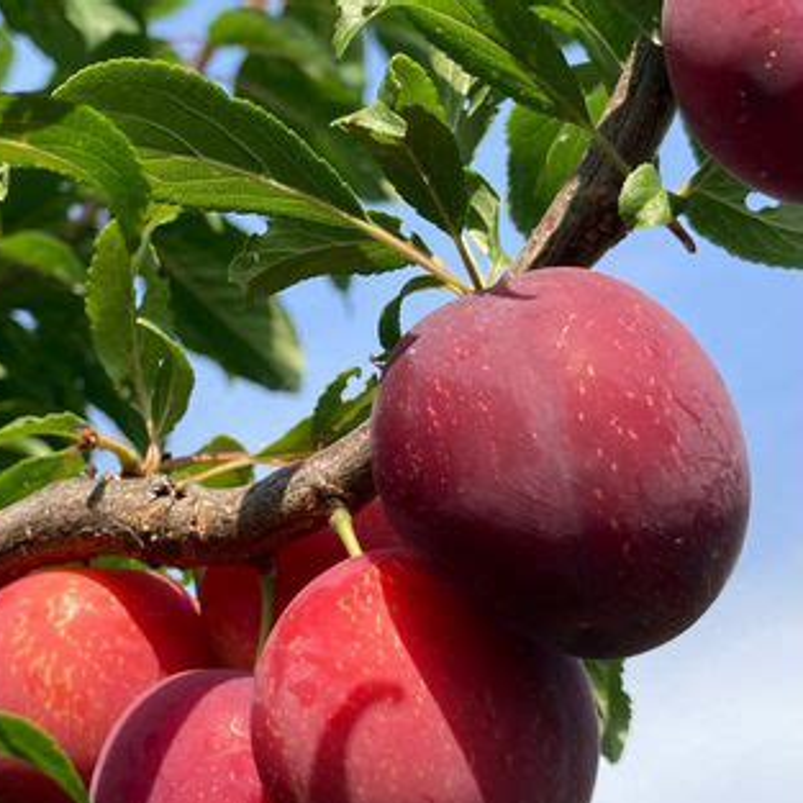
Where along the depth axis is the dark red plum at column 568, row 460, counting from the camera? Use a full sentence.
Looking through the camera, the dark red plum at column 568, row 460 is about 0.352 m away.
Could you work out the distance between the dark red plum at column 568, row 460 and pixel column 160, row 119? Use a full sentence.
The straight-line distance between the dark red plum at column 568, row 460 and pixel column 160, row 119 is 0.087 m.
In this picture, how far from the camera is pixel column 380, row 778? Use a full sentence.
Along the camera's viewing axis, pixel column 380, row 778 is 0.363 m out.
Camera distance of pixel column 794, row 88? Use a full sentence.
Seen from the camera, pixel column 794, row 88 lies at a depth of 0.349 m.
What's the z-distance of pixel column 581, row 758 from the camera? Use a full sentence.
Pixel column 581, row 758 has a depth from the camera of 0.373 m.
